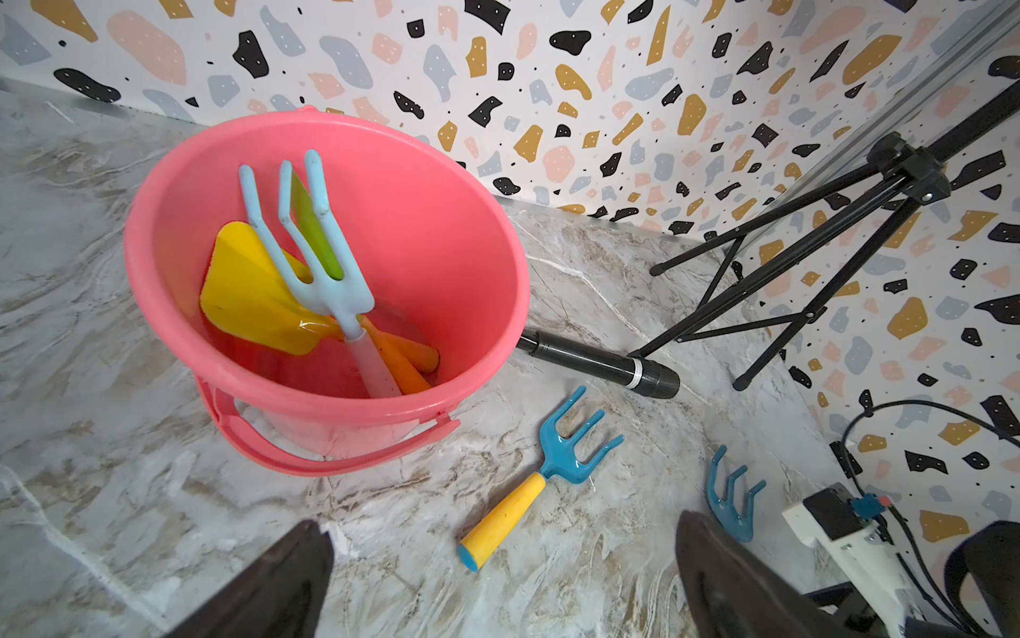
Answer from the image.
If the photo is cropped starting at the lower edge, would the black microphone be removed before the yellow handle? no
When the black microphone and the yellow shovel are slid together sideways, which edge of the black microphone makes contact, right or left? left
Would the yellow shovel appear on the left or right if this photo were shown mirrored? right
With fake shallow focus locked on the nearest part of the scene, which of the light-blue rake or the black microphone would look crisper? the light-blue rake
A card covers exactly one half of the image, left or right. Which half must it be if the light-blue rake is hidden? left
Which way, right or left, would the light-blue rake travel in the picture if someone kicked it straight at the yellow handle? right
